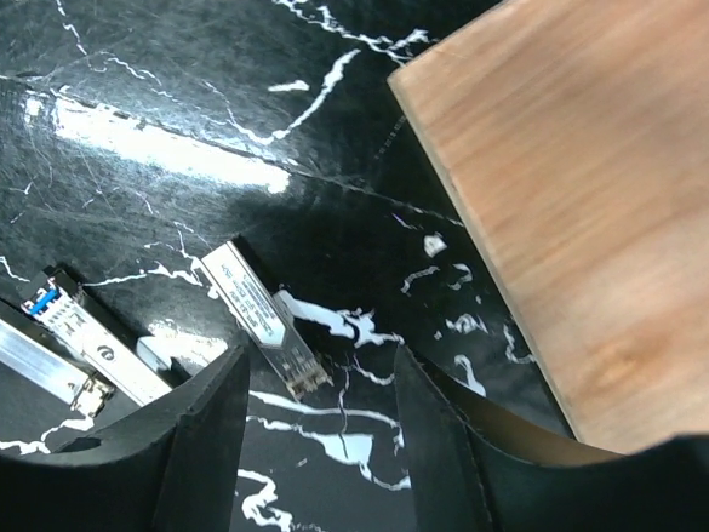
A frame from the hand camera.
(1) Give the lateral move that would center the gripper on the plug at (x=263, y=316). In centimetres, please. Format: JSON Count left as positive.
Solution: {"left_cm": 1.8}
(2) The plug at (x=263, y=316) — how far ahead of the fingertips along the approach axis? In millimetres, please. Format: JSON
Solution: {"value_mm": 10}
